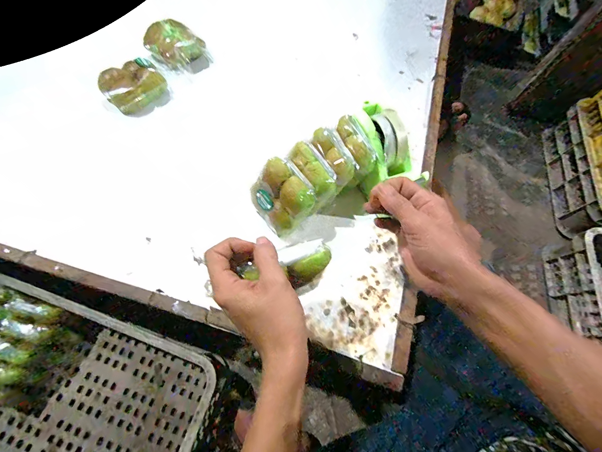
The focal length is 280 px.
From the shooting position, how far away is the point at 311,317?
16.72 inches

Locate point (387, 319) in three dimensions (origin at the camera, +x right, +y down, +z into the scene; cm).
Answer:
(13.4, 14.6, 43.2)

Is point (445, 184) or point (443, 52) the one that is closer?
point (443, 52)

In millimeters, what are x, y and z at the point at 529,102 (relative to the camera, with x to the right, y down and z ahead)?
(768, -415, 929)

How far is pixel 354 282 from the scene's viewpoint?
17.77 inches

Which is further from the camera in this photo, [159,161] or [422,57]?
[422,57]

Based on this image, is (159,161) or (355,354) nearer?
(355,354)

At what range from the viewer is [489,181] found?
896 mm

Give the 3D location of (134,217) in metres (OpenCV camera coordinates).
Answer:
(-0.288, -0.015, 0.478)

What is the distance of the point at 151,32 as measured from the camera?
0.596 metres

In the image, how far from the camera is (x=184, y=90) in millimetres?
600

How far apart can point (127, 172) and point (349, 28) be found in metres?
0.633

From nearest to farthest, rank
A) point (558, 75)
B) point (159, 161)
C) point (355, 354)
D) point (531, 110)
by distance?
1. point (355, 354)
2. point (159, 161)
3. point (558, 75)
4. point (531, 110)

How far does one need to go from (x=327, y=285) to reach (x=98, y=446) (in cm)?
59.0

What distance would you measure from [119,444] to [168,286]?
1.421ft

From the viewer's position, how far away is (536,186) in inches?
34.13

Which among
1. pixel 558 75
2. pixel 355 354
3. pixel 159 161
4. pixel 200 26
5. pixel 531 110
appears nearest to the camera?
pixel 355 354

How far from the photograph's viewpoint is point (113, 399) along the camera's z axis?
601mm

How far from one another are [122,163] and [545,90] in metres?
1.215

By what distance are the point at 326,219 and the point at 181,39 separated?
48.6 cm

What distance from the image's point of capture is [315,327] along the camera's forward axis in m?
0.418

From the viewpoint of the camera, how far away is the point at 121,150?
1.794 ft

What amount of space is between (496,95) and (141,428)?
56.88 inches
